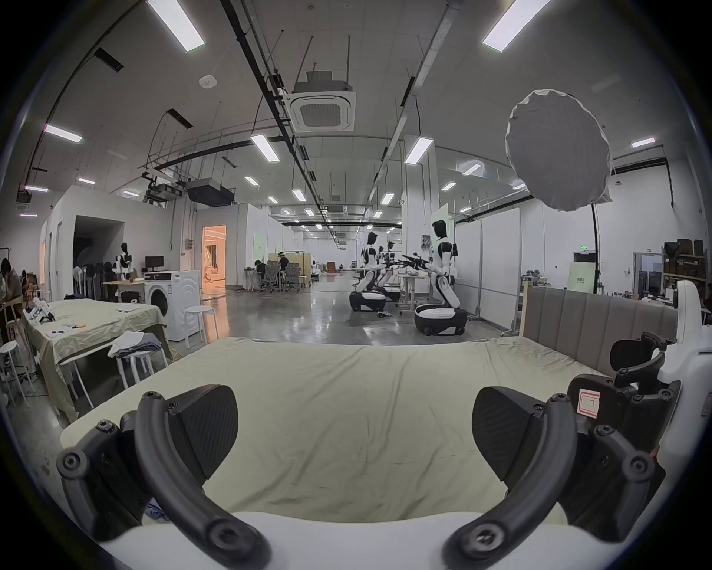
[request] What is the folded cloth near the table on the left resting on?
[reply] The folded cloth is on a stool.
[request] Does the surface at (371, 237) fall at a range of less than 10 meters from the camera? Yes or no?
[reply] yes
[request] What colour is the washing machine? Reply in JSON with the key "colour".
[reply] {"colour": "white"}
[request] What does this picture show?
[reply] It shows a large indoor workspace seen through a wide-angle lens, with black gripper parts in front of a sheet-covered bed and several robots standing further back.
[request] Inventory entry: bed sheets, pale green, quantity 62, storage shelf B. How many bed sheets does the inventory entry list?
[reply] 62 bed sheets
